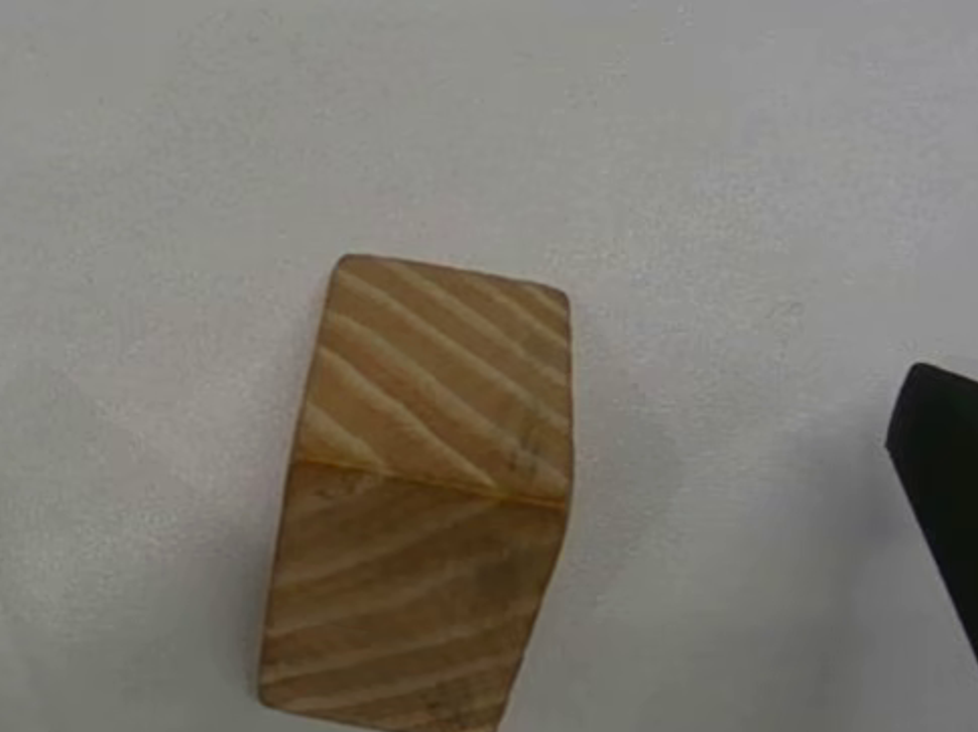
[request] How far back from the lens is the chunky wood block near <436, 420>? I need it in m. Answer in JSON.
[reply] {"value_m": 0.11}
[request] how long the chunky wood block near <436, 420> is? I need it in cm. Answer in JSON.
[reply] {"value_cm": 5}
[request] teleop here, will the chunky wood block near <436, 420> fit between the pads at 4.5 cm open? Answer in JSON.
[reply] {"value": true}
